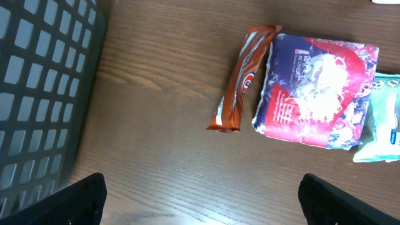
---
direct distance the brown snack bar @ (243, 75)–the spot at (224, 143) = 10.4 cm
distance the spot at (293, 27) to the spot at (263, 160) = 21.0 cm
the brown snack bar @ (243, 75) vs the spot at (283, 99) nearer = the spot at (283, 99)
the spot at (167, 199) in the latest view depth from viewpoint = 31.1 cm
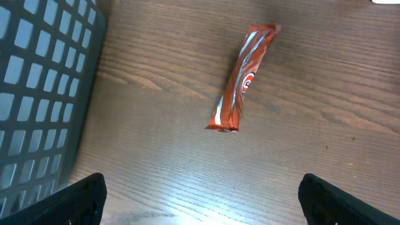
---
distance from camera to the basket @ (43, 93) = 23.5 cm
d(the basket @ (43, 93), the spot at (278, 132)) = 31.1 cm
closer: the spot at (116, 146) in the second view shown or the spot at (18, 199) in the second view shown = the spot at (18, 199) in the second view shown
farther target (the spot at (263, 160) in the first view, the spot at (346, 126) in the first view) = the spot at (263, 160) in the first view
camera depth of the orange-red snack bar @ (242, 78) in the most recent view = 29.0 cm
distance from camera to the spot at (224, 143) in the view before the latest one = 30.9 cm
